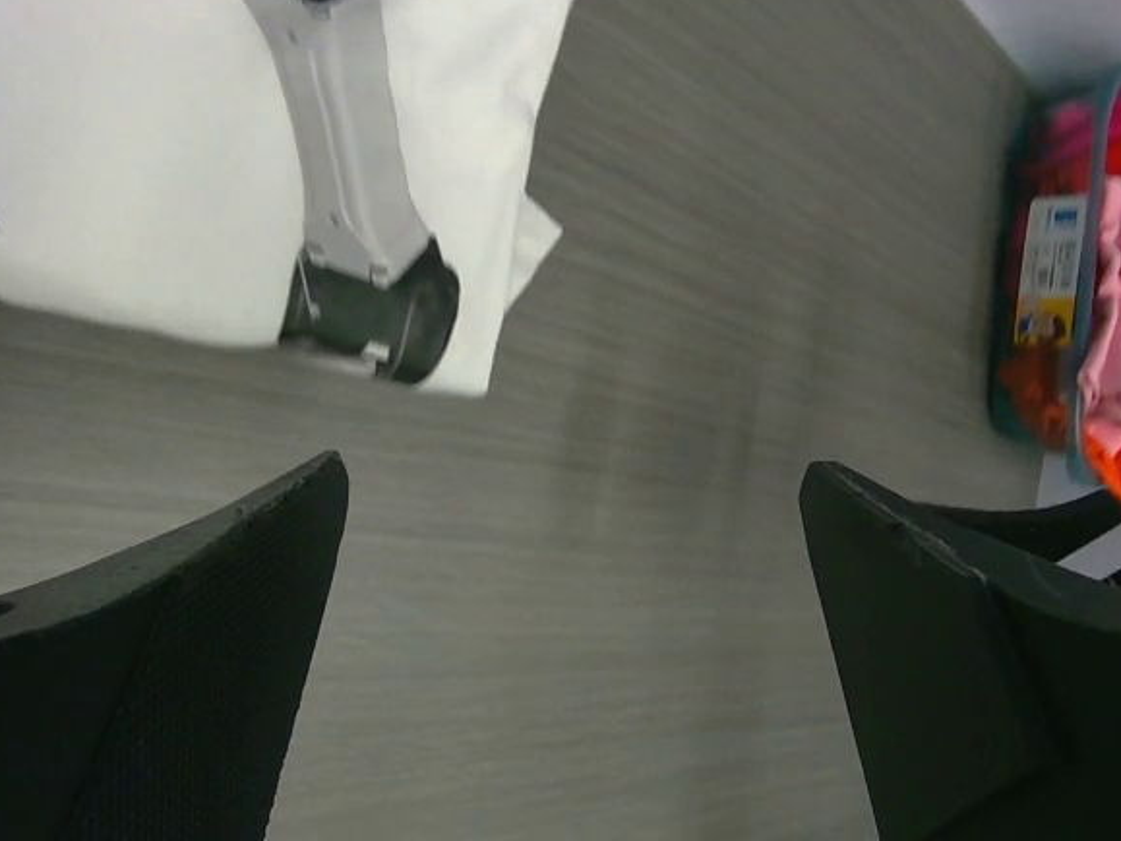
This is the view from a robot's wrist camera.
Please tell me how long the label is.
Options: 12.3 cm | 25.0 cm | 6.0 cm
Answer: 12.3 cm
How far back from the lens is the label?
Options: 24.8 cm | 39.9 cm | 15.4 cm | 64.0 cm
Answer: 64.0 cm
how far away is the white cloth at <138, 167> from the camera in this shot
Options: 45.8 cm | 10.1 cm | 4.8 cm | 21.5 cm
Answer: 21.5 cm
